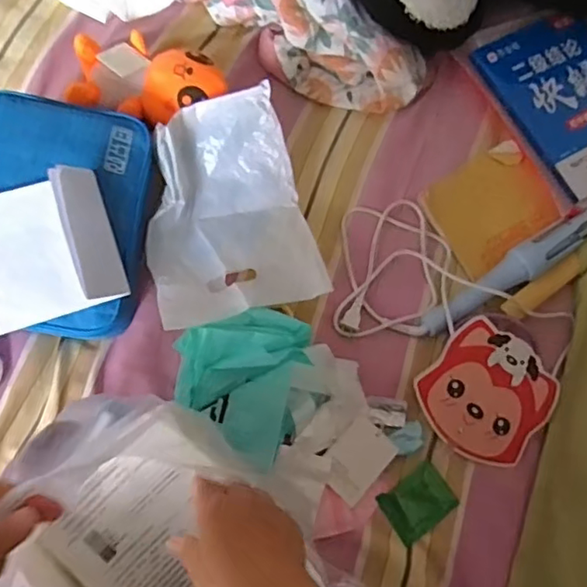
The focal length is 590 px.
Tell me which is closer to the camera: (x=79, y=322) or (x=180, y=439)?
(x=180, y=439)

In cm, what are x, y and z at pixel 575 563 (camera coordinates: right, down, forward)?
(31.7, 30.3, 66.3)

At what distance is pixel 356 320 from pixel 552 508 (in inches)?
12.72

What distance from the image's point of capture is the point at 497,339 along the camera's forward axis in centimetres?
73.6

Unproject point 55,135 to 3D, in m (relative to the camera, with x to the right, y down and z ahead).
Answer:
(-0.255, -0.170, 0.634)

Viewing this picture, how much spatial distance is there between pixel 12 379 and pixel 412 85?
2.085 ft

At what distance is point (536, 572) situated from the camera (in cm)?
67.4

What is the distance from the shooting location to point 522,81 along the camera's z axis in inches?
35.14

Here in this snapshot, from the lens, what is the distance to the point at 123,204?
667mm

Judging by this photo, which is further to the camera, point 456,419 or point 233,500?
point 456,419

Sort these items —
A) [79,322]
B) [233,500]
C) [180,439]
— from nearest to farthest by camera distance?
[233,500]
[180,439]
[79,322]

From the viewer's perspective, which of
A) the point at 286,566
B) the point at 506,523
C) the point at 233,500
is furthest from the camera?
the point at 506,523

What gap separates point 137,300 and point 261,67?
0.372m

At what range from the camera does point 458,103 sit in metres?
0.866

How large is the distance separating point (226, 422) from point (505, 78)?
0.653 metres

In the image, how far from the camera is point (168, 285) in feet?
2.290

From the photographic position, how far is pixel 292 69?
81.9 cm

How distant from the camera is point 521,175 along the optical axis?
84.1 centimetres

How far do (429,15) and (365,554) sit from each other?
676 mm

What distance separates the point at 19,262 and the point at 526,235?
64.0cm

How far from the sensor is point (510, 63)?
90.0 centimetres

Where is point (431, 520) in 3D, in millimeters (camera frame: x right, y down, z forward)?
(163, 269, 699)

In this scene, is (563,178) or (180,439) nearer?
(180,439)
